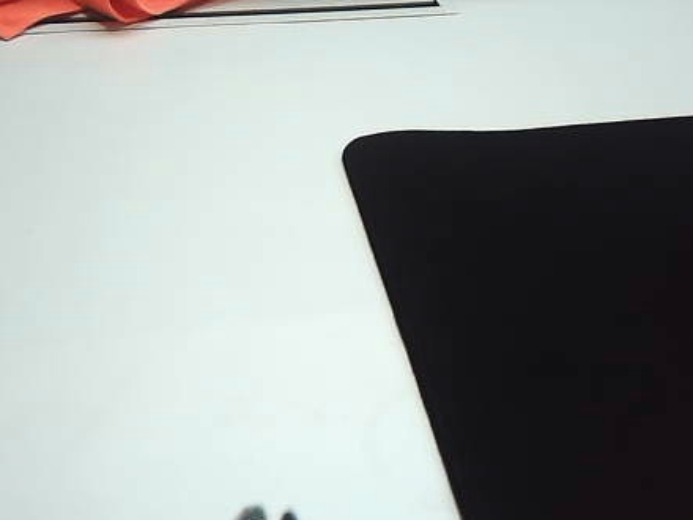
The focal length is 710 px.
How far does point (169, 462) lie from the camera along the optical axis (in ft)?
0.796

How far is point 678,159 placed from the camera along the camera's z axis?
15.60 inches

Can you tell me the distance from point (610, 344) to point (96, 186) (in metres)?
0.260

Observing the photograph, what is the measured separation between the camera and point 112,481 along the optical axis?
0.237m

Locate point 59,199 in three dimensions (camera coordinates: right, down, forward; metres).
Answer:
(-0.146, -0.031, 0.362)

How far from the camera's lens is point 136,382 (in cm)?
26.9

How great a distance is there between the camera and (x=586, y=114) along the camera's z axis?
440 mm

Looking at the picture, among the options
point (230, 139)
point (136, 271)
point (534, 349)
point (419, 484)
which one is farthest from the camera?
point (230, 139)

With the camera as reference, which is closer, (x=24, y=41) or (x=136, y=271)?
(x=136, y=271)

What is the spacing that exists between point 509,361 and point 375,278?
7.2 centimetres

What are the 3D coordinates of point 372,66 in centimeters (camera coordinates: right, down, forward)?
(1.8, -13.3, 49.1)

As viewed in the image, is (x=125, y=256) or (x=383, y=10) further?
(x=383, y=10)

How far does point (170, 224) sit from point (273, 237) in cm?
5.1

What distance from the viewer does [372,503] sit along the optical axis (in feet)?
0.759

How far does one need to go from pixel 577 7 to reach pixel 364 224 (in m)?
0.353

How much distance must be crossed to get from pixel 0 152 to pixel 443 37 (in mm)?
316

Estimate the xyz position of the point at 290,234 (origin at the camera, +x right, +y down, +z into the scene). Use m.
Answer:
(-0.027, -0.013, 0.343)

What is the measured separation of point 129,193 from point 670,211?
0.272 metres

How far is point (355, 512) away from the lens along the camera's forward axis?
0.229 meters

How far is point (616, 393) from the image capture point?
0.265 m

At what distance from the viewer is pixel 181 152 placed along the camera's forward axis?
0.400 m

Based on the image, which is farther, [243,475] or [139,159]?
[139,159]

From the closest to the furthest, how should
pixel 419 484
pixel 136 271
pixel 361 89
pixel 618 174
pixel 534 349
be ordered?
pixel 419 484 → pixel 534 349 → pixel 136 271 → pixel 618 174 → pixel 361 89
